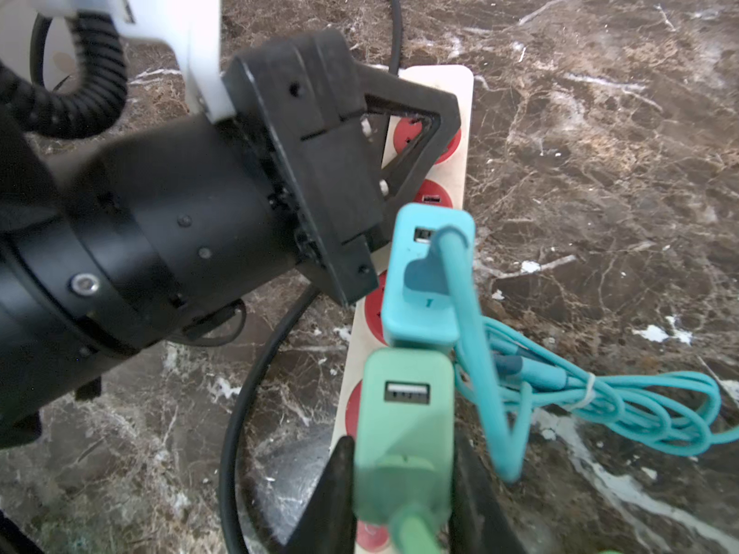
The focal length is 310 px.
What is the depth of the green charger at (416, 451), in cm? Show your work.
Real size ≈ 2.4 cm
Opposite edges: (355, 448), (453, 453)
Size in the image = √((453 − 355)² + (453 − 448)²) = 98 px
Depth = focal length × real size ÷ size in the image = 310 × 2.4 ÷ 98 = 7.6 cm
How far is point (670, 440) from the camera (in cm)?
13.2
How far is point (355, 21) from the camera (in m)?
0.251
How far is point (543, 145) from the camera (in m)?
0.190
